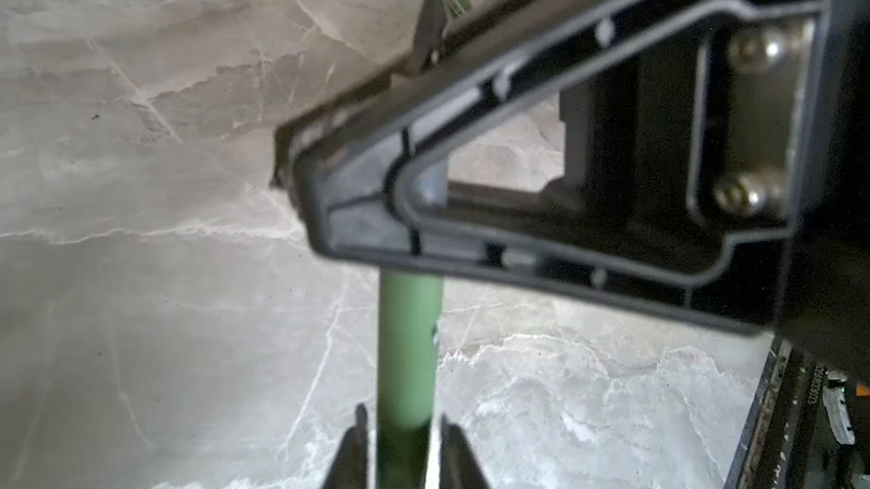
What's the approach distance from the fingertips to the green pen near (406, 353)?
0.6 cm
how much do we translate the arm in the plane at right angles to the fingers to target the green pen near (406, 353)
Right: 0.2 cm and up: 2.1 cm
